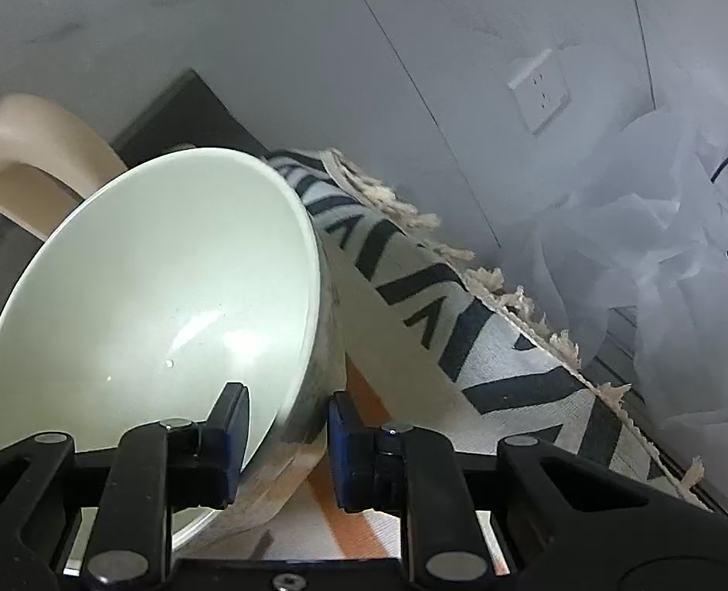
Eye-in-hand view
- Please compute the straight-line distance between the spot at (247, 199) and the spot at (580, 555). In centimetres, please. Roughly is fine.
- 15 cm
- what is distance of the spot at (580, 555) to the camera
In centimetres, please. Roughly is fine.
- 6 cm
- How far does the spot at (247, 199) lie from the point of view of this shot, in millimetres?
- 183 mm
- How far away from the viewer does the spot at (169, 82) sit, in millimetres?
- 434 mm
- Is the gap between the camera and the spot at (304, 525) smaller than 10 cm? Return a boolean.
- false
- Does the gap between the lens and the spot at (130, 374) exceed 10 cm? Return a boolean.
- true
